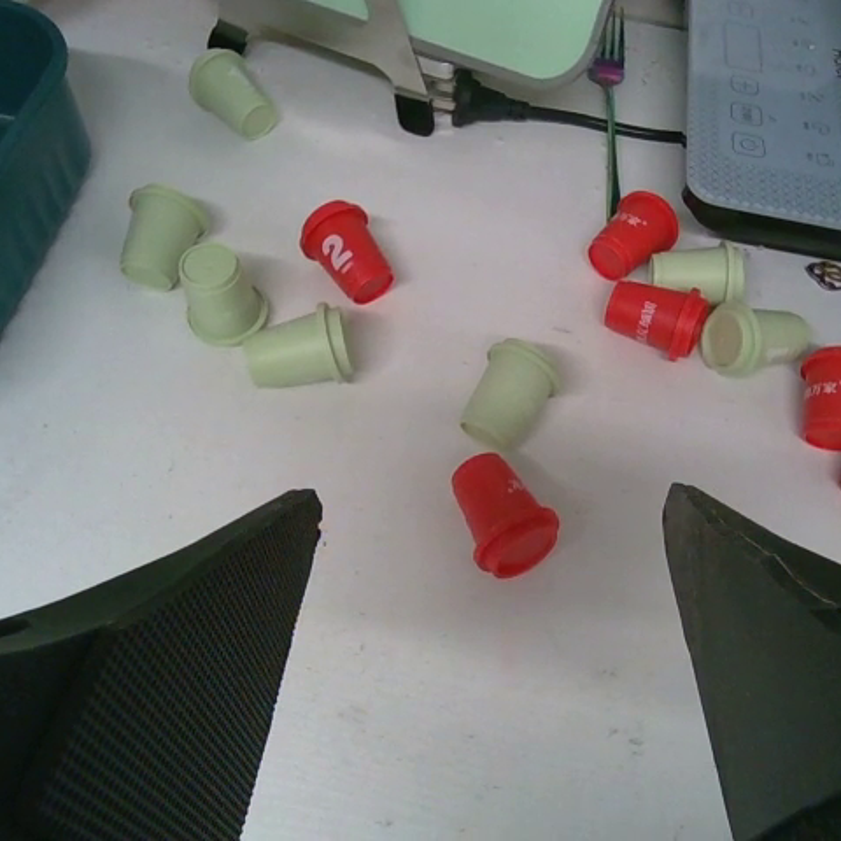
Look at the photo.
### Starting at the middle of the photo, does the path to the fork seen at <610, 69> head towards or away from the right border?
towards

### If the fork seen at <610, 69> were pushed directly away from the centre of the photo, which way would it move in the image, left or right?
right

